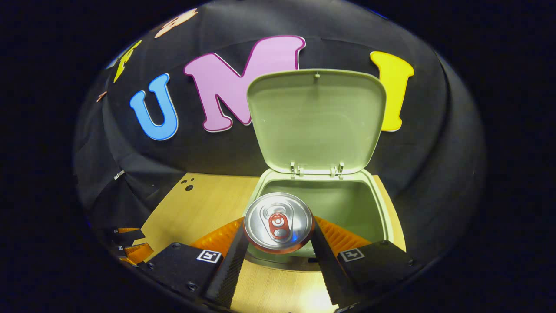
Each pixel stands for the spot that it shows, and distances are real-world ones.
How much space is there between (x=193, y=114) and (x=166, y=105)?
0.428ft

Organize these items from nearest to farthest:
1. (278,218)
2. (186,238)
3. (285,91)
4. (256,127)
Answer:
(278,218) → (285,91) → (256,127) → (186,238)

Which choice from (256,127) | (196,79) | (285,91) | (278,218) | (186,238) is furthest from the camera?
(186,238)

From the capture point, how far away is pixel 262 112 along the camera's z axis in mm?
185

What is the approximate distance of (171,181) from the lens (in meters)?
0.71

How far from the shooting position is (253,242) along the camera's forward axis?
0.10m

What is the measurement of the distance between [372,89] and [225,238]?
0.786ft

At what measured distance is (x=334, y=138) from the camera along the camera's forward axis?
19.4 centimetres

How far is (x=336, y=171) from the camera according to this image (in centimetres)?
23.2

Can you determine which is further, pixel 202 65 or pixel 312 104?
pixel 202 65

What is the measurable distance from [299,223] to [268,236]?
0.03 meters

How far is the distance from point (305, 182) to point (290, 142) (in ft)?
0.30

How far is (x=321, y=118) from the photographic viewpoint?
17.6 centimetres

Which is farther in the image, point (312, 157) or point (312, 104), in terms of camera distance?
point (312, 157)

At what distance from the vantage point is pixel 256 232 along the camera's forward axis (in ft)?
0.35

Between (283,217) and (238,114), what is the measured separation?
1.160 ft

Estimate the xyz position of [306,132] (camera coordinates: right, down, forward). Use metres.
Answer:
(0.042, -0.047, 0.196)

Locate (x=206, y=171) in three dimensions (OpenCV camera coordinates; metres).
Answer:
(-0.378, 0.061, 0.664)

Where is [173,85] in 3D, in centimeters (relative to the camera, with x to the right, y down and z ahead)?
(-34.5, -27.9, 29.1)

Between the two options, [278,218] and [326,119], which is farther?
[326,119]

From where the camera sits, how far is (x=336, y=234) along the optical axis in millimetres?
97

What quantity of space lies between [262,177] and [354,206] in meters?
0.21

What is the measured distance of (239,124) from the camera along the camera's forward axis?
0.40 metres
